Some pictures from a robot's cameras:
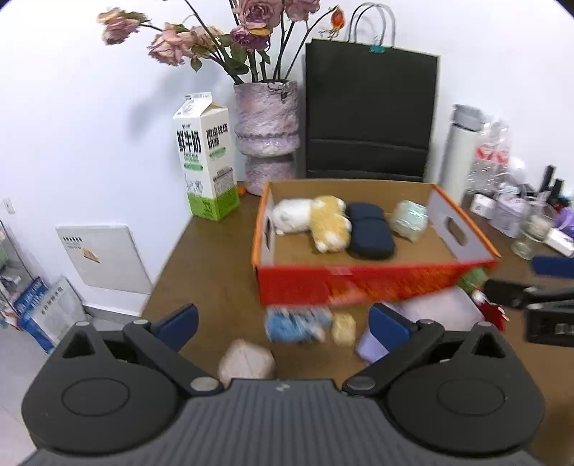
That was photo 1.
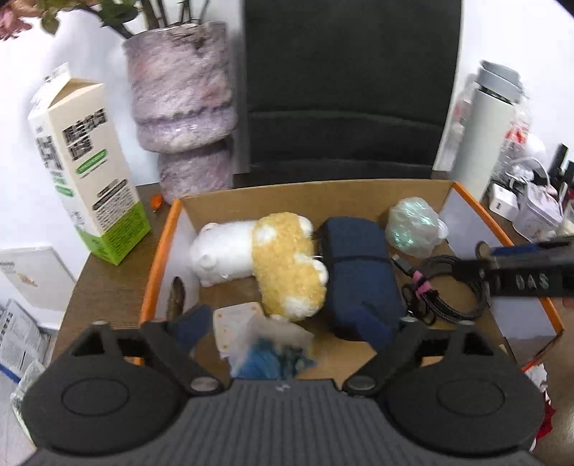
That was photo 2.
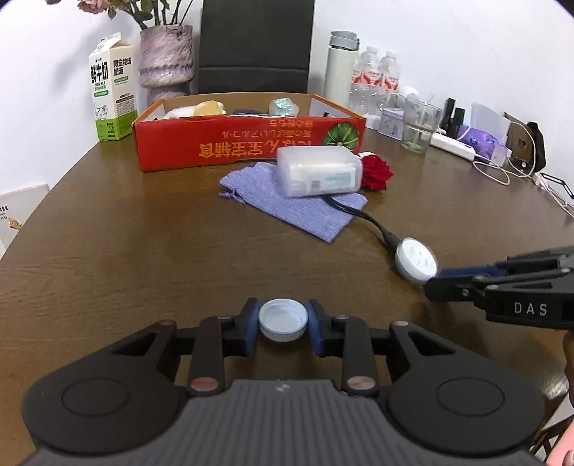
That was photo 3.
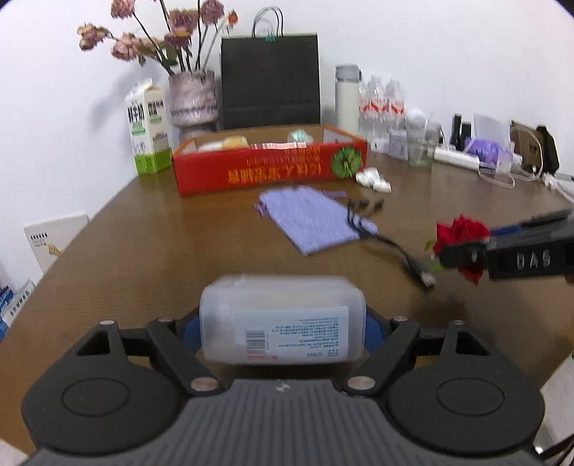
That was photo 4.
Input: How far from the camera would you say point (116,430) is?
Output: 1.4 inches.
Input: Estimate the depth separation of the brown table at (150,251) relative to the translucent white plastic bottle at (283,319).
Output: 6.5 inches.
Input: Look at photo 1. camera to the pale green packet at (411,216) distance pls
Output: 15.8 inches.
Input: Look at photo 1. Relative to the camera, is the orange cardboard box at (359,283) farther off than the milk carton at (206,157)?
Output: No.
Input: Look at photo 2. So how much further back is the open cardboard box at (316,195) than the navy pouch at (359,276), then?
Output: 1.9 inches.
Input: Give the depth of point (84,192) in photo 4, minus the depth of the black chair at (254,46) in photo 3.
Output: 11.2 inches.
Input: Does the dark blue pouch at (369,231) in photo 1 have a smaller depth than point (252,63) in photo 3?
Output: Yes.
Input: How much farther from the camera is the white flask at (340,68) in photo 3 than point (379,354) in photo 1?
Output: 10.0 inches.
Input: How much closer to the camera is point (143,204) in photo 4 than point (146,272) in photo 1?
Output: 19.6 inches.
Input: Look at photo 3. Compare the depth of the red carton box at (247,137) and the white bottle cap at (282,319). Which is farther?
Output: The red carton box.
